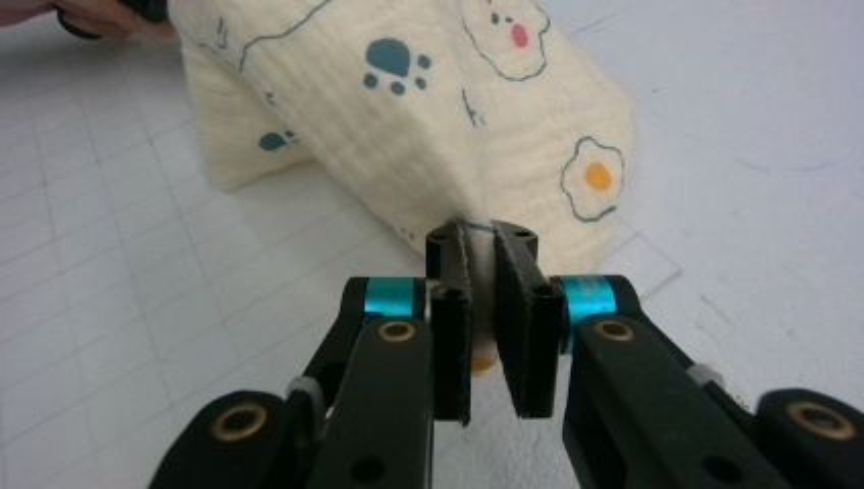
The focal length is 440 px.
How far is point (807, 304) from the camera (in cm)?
14.7
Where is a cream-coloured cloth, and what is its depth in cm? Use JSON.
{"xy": [443, 98], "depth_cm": 11.7}
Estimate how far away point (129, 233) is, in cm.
18.2
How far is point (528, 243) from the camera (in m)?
0.099
